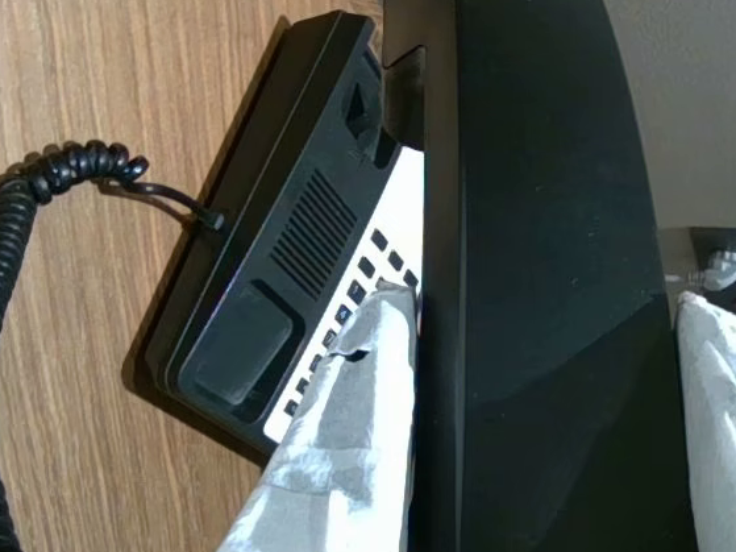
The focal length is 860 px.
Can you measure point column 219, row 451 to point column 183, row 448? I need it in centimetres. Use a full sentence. The segment joining point column 219, row 451 and point column 183, row 448 has a length of 2.6 centimetres.
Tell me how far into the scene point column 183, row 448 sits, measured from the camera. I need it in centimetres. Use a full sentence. The photo places point column 183, row 448 at a depth of 43.3 centimetres.
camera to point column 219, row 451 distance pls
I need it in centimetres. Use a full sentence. Looking through the camera, point column 219, row 451 is about 45.5 centimetres away.
